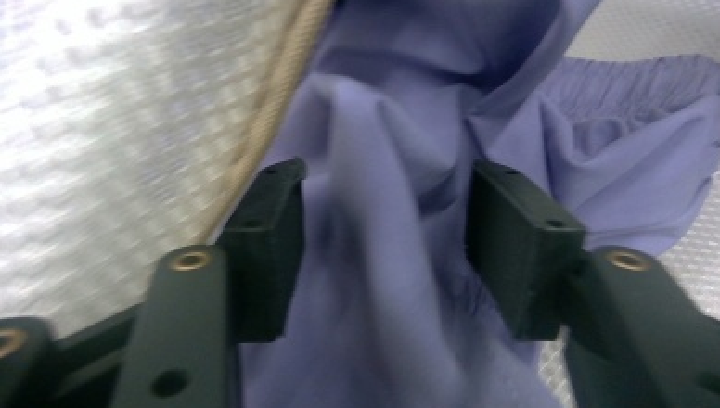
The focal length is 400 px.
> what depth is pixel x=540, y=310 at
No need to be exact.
Roughly 8 centimetres from the viewpoint.
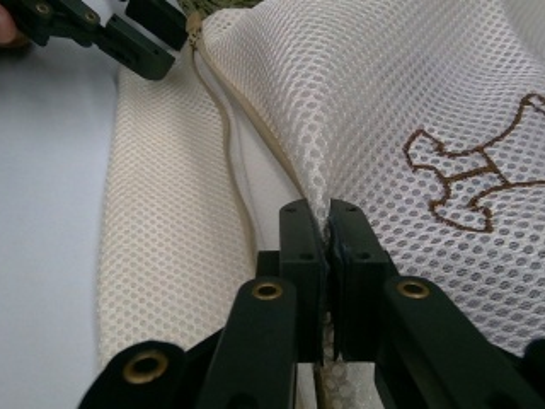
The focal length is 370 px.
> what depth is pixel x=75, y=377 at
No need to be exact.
Roughly 16 centimetres from the viewpoint.
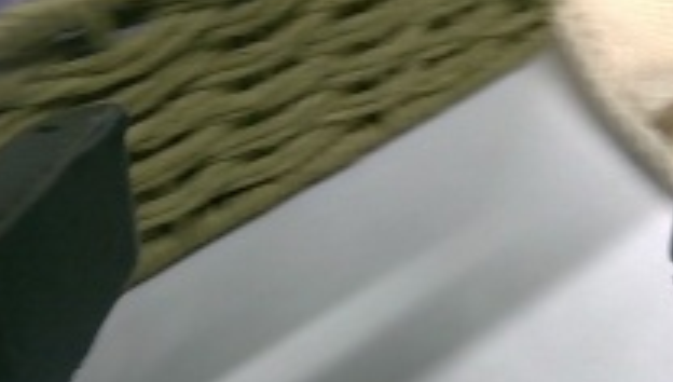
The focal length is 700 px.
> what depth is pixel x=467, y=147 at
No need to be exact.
Roughly 17 centimetres from the viewpoint.
